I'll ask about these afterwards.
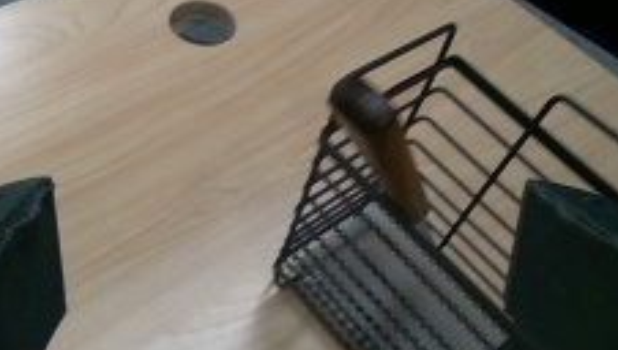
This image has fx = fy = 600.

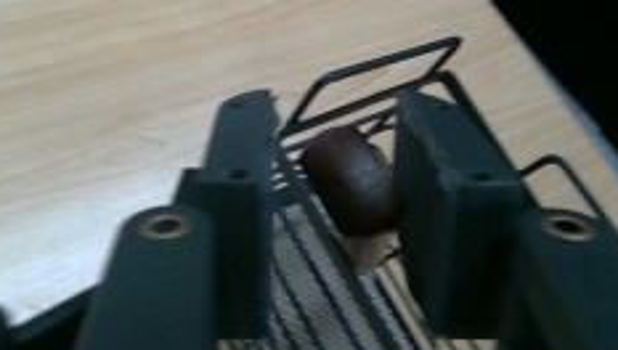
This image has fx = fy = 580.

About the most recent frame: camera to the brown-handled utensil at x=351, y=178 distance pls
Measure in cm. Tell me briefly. Somewhere near 10.5 cm.
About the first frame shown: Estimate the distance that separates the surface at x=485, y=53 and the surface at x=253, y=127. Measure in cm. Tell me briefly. 20.6 cm
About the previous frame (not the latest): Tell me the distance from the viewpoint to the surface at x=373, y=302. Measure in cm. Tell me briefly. I'd say 31.7 cm.
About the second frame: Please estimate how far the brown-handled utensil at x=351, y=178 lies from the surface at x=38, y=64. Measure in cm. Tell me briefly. I get 23.3 cm.
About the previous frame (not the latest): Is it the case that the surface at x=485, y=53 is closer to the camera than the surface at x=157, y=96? no
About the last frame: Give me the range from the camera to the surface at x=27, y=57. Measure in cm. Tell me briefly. About 28.0 cm from the camera.
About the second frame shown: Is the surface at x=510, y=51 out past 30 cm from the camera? yes
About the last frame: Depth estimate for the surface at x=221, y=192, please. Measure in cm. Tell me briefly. 8.1 cm from the camera.
